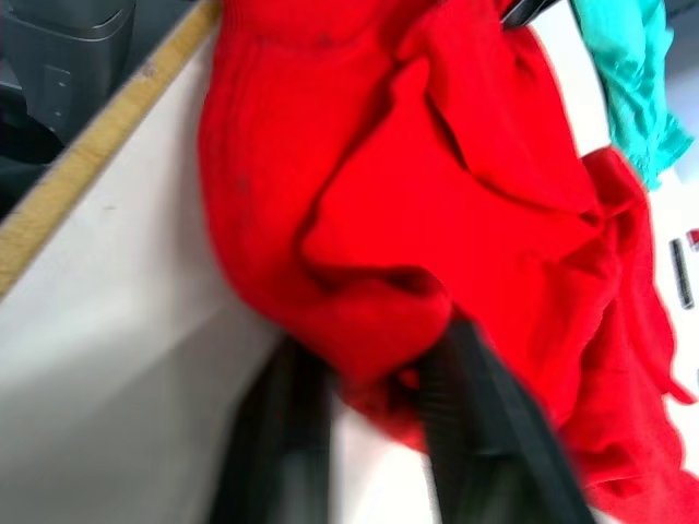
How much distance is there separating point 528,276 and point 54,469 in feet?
0.48

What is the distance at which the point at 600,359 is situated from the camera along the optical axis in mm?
170

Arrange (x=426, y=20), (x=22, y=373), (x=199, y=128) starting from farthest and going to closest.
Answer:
(x=426, y=20) → (x=199, y=128) → (x=22, y=373)

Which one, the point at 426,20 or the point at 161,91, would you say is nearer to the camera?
the point at 161,91

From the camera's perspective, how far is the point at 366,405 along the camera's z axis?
0.273ft

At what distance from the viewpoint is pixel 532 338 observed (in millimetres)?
145

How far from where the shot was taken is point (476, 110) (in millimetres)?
137

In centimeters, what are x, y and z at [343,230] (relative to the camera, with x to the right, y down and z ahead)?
(-0.1, -0.6, 9.3)

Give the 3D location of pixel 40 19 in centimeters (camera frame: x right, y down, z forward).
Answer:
(-21.1, -16.4, 28.9)

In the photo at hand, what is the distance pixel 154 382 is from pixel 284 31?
0.08 meters

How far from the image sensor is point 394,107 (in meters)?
0.12

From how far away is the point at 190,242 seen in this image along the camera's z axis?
8.4 centimetres

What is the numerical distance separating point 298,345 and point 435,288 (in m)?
0.03

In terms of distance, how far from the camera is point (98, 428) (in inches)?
2.77

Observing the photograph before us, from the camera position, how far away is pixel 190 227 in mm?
85

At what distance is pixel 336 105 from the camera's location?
0.11 metres

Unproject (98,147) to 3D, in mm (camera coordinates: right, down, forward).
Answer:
(-46, -20, 78)

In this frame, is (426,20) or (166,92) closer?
(166,92)

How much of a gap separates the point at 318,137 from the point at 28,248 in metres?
0.06

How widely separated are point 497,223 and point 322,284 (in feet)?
0.29

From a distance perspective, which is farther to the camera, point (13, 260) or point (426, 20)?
point (426, 20)

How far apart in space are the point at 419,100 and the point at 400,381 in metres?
0.09

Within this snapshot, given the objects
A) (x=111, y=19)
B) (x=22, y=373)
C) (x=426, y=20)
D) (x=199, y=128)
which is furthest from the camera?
(x=111, y=19)
